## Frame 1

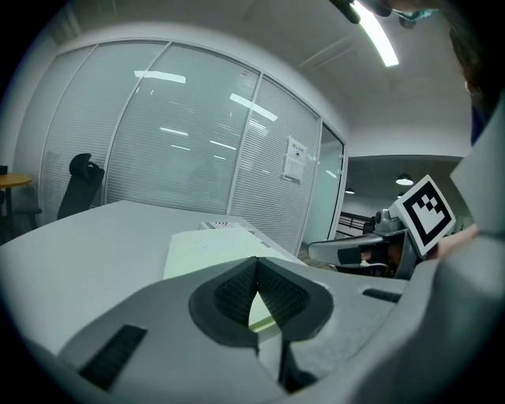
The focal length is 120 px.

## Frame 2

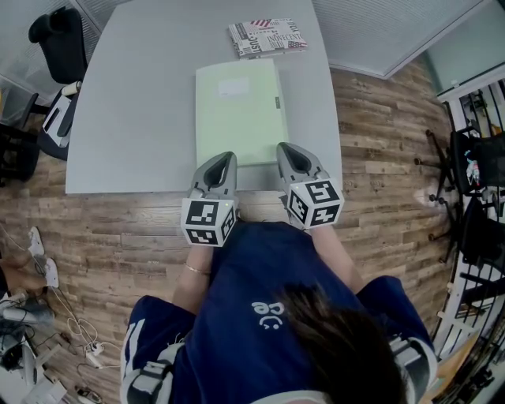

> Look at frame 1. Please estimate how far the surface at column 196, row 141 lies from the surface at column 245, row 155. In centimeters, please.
44.7 cm.
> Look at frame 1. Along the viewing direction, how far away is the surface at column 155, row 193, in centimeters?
76.5 cm.
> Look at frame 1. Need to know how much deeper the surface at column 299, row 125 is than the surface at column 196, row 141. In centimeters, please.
47.9 cm.
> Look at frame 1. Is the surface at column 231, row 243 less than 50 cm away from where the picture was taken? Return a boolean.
True
